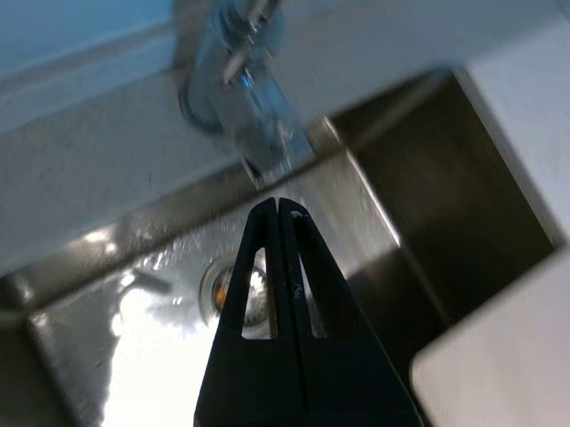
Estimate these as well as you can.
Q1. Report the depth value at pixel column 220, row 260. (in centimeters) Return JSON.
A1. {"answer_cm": 55.9}

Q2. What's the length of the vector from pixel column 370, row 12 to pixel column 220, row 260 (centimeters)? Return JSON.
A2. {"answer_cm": 34.3}

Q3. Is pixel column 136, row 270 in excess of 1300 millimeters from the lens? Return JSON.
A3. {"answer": false}

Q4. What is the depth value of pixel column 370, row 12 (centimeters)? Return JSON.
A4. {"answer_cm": 47.0}

